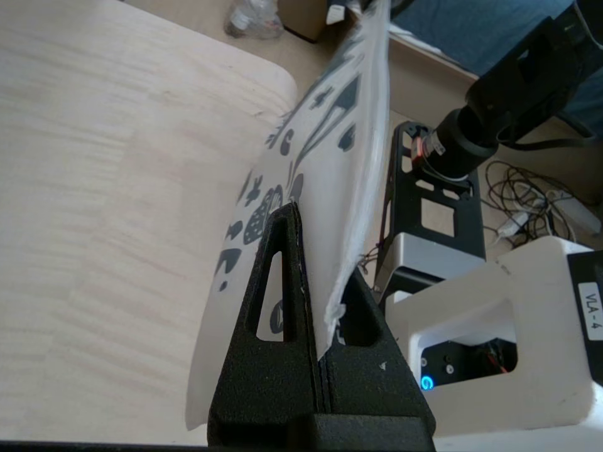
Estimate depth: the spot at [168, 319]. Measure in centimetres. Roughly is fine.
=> Approximately 25 centimetres.
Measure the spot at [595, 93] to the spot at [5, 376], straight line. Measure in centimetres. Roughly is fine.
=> ~164 centimetres
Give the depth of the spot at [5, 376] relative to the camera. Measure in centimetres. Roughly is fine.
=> Approximately 20 centimetres.
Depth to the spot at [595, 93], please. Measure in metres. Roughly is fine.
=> The depth is 1.36 metres.
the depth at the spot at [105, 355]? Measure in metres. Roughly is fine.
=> I'd estimate 0.22 metres.
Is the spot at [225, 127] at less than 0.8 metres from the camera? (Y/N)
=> Y
